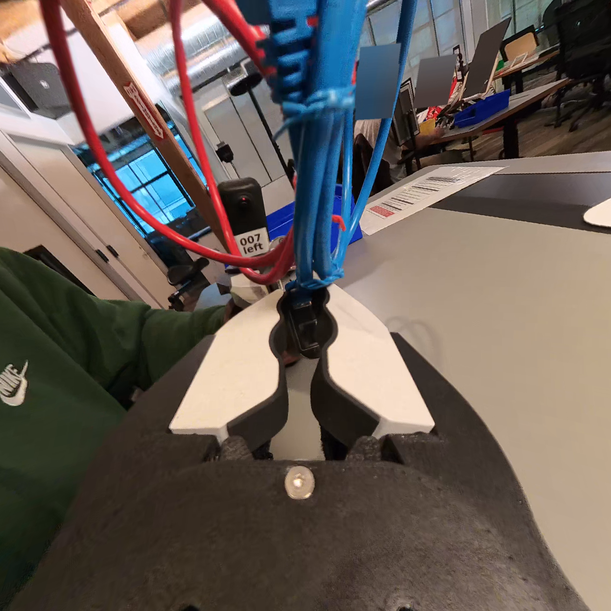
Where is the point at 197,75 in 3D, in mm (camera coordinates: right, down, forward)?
(-1752, -3728, 4156)

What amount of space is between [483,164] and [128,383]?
791 mm

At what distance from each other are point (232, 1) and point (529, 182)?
516 millimetres

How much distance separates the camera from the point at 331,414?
0.231ft

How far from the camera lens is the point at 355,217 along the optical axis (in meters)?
0.14

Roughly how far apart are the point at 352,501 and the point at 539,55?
17.452ft

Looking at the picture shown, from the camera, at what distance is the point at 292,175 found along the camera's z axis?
3.40m

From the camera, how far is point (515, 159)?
500mm

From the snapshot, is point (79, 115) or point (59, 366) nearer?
point (79, 115)

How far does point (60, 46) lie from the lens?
0.09m

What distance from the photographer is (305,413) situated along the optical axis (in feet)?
0.80

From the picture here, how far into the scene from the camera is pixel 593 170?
1.161ft

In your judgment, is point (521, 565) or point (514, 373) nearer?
point (521, 565)

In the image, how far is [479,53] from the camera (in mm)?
2116

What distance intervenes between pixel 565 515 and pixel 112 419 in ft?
1.30

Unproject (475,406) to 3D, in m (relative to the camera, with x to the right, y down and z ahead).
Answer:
(0.122, 0.073, 0.184)

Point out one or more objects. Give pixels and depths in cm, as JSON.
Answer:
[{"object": "printed sheet", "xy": [423, 192], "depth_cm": 58.0}]
